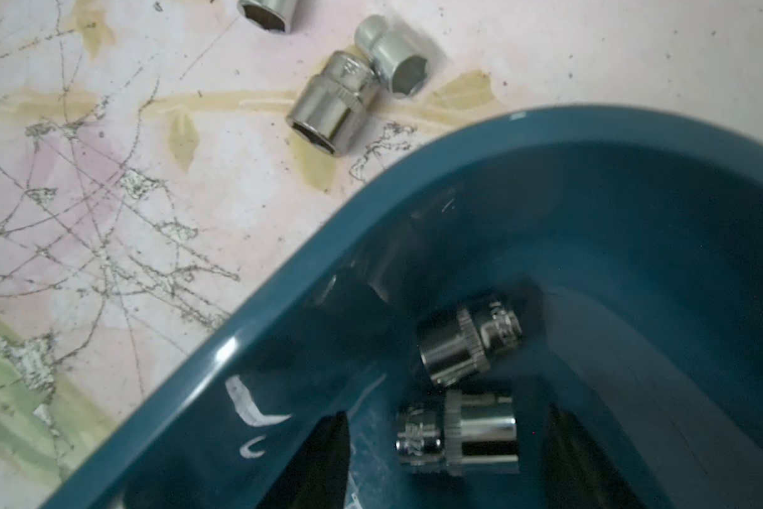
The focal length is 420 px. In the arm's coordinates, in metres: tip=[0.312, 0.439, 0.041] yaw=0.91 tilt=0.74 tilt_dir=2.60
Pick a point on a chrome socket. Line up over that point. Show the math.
Chrome socket: pixel (457, 434)
Where the gripper would land: (446, 431)
Gap right in the picture ≈ 0.003 m
Gap up in the picture ≈ 0.000 m
Picture right, in the arm's axes = (cos(yaw), sin(yaw)) = (cos(0.91), sin(0.91)) = (0.614, 0.790)
Picture up, in the arm's axes = (-sin(yaw), cos(yaw)) = (-0.790, 0.614)
Move = gap right * picture right + gap up * picture up = 0.003 * (0.614, 0.790) + 0.000 * (-0.790, 0.614) = (0.002, 0.002) m
New position = tip + move = (0.312, 0.439) + (0.002, 0.002) = (0.314, 0.441) m
Length of the move = sqrt(0.002^2 + 0.002^2) = 0.003 m
Lined up before the move (within 0.02 m)? 0.003 < 0.02, so yes
